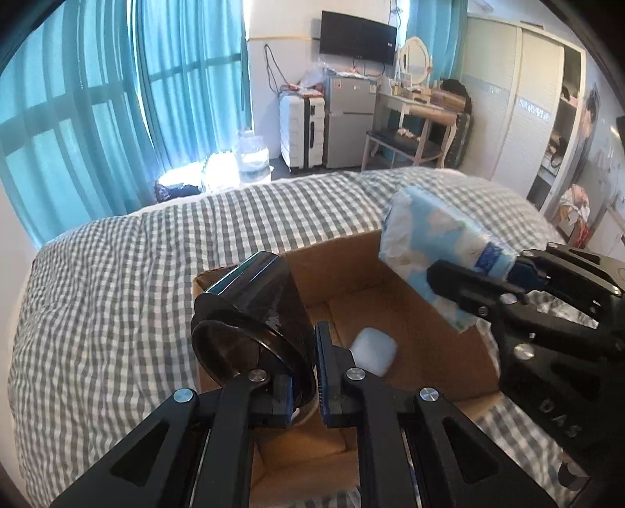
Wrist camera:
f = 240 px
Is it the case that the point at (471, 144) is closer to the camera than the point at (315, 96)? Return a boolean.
false

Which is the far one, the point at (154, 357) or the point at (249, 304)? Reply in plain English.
The point at (154, 357), I'd say.

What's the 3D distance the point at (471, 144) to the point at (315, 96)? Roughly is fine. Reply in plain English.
Just about 182 centimetres.

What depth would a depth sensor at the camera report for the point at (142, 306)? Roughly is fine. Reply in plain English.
It's roughly 27 centimetres from the lens.

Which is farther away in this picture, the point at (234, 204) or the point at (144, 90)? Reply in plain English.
The point at (144, 90) sits farther back.

